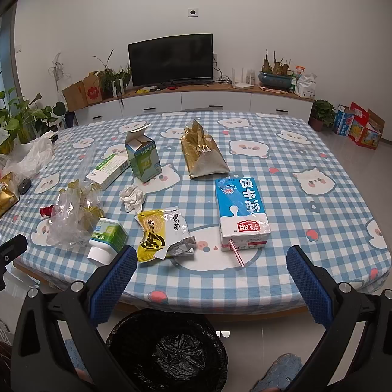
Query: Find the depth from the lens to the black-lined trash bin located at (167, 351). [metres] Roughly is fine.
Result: Around 0.46 metres.
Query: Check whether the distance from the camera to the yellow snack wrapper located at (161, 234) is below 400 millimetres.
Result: Yep.
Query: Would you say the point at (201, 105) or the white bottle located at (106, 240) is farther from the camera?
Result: The point at (201, 105).
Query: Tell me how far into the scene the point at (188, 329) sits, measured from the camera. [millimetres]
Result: Around 407 millimetres.
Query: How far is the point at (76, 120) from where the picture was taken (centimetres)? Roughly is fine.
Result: Around 155 centimetres.
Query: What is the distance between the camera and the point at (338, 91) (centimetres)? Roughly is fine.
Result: Around 126 centimetres.
